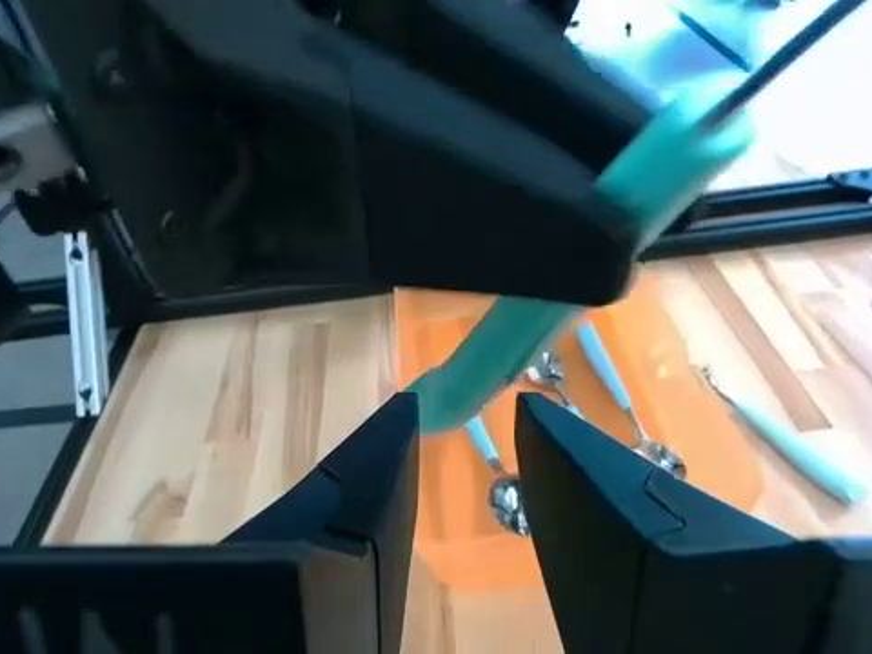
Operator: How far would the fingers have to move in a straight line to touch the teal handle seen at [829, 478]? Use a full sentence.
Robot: Distance from the claw tips to the teal handle seen at [829, 478] is estimated at 353 millimeters.
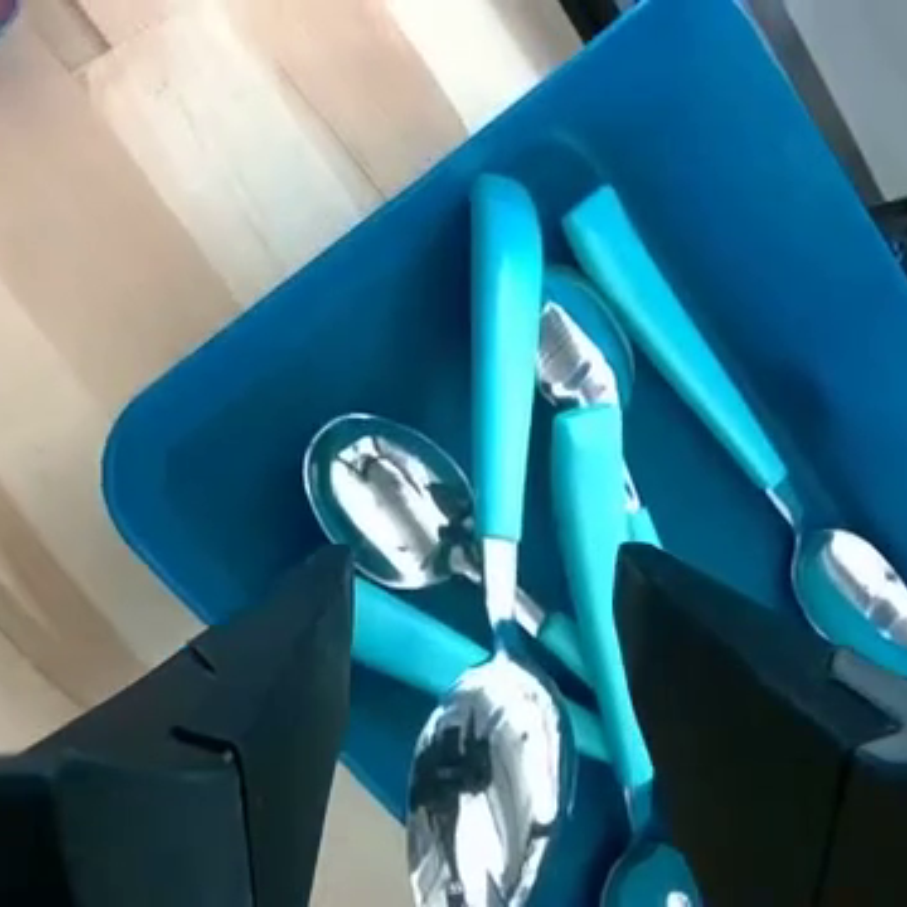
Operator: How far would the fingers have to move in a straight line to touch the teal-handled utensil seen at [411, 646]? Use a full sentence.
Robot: Distance from the claw tips to the teal-handled utensil seen at [411, 646] is estimated at 113 millimeters.
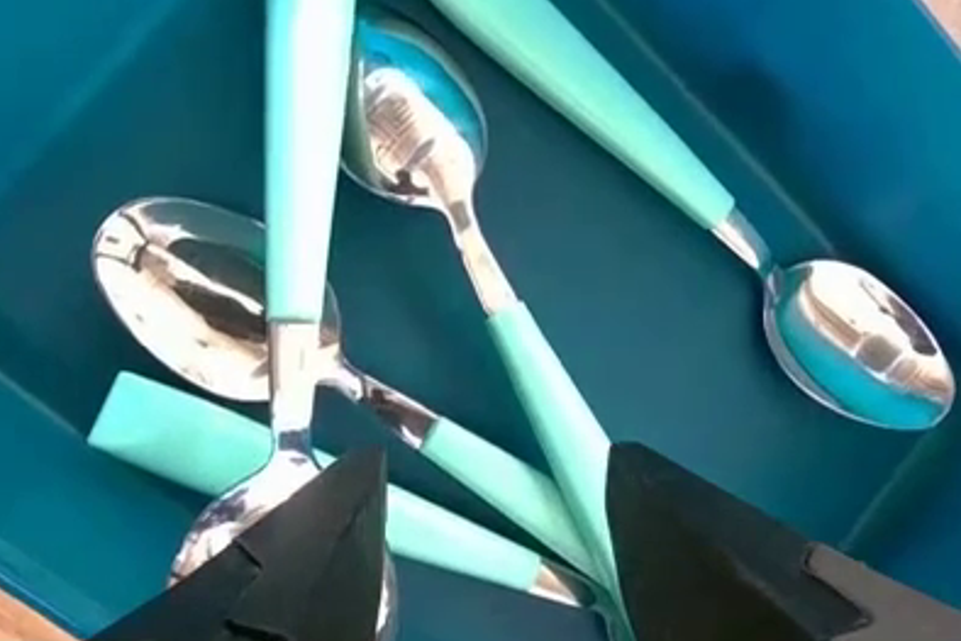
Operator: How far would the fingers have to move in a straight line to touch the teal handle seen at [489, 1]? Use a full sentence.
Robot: Distance from the claw tips to the teal handle seen at [489, 1] is estimated at 121 millimeters.
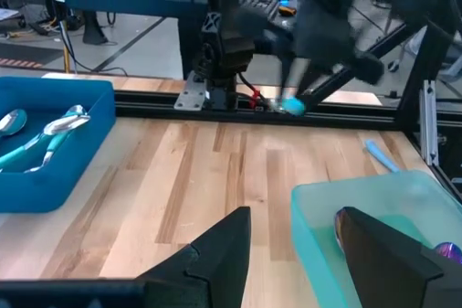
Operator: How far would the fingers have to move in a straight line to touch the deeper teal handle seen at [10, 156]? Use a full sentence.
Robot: Distance from the claw tips to the deeper teal handle seen at [10, 156] is estimated at 420 millimeters.
